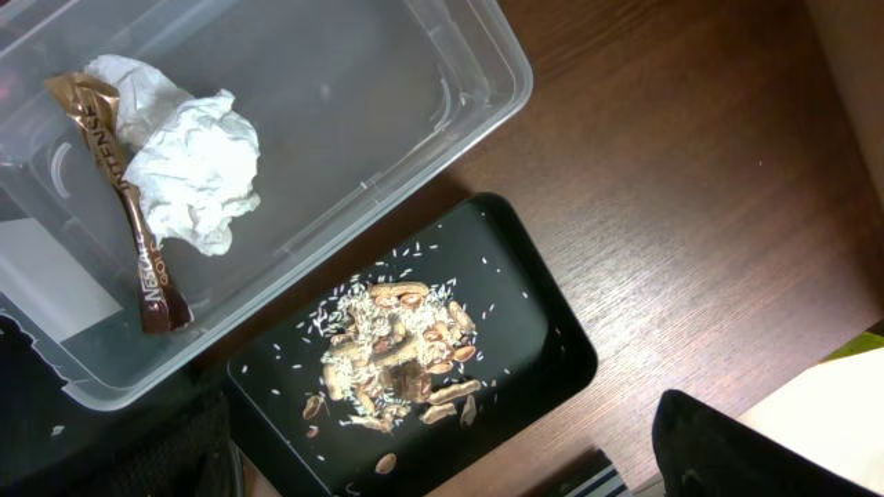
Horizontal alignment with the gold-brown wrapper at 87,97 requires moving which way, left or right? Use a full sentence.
The gold-brown wrapper at 87,97 is positioned to the gripper's left.
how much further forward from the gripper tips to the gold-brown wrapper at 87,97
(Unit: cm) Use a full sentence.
Projected onto the approach axis, the distance from the fingertips to the gold-brown wrapper at 87,97 comes to 20.9 centimeters.
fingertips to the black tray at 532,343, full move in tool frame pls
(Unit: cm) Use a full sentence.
The TCP reaches the black tray at 532,343 after a tool-frame translation of 8.2 centimeters right, 17.2 centimeters down and 25.5 centimeters forward.
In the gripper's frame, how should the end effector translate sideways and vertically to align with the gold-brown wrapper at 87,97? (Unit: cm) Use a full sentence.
In the tool frame, pointing the fingers straight at the gold-brown wrapper at 87,97 calls for a shift of 21.4 centimeters left and 4.2 centimeters up.
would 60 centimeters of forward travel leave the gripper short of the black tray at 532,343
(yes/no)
no
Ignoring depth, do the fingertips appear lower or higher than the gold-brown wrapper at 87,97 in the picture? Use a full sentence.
The fingertips are lower in the picture.
